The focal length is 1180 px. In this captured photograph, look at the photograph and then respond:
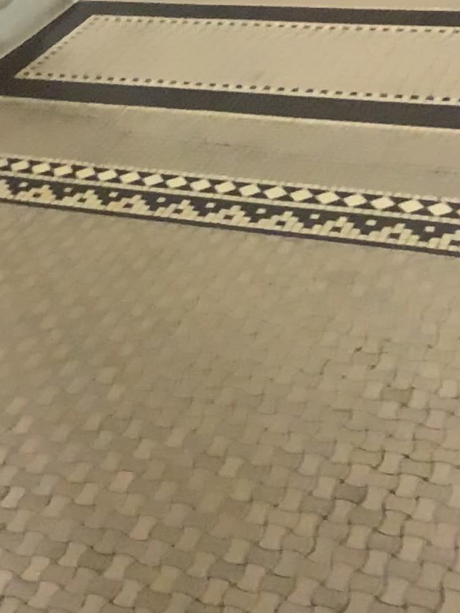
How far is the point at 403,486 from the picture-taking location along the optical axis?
1.82 metres

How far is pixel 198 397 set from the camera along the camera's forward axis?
2.05 m

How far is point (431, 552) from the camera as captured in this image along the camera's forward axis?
1.71m

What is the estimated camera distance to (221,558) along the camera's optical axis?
1751 mm

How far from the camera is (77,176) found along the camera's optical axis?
2.78 meters

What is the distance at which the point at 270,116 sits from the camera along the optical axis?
115 inches

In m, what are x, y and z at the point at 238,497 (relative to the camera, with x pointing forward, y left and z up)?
(1.85, -0.01, -0.29)

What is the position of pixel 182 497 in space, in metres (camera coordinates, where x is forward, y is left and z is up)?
(1.86, 0.07, -0.29)

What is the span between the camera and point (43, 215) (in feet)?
8.72

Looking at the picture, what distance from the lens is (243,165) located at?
2728 mm

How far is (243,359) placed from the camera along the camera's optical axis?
2.12 metres
